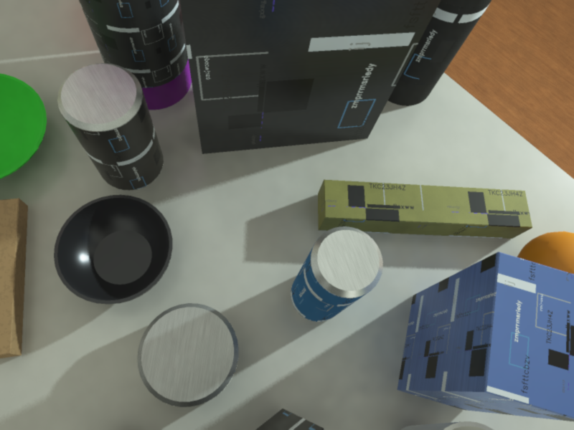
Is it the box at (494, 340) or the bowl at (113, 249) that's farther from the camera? bowl
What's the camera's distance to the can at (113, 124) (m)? 0.351
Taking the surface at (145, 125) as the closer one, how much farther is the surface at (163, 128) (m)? 0.105
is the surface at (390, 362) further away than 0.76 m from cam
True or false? False
